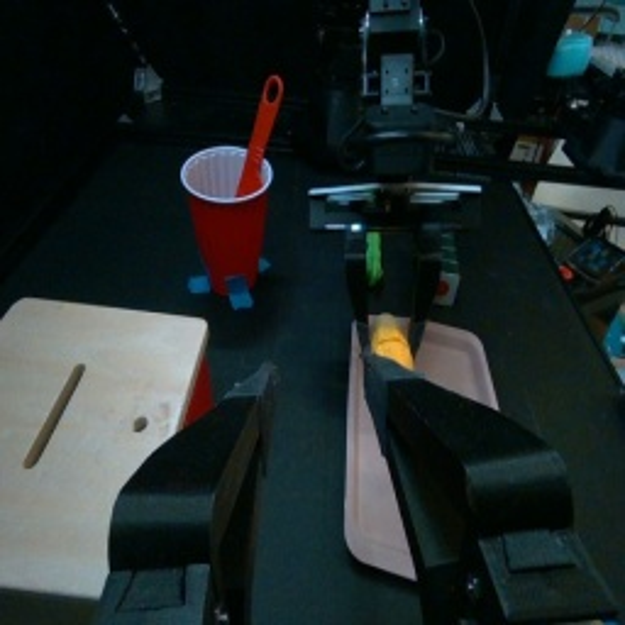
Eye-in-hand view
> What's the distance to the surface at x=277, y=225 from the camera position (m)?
0.496 m
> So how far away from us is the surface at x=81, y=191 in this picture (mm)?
515 mm
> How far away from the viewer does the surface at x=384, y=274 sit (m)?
0.454 m
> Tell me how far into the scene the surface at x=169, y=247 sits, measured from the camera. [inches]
17.9 in
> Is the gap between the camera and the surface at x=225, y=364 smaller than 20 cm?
No
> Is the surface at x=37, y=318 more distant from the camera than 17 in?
No
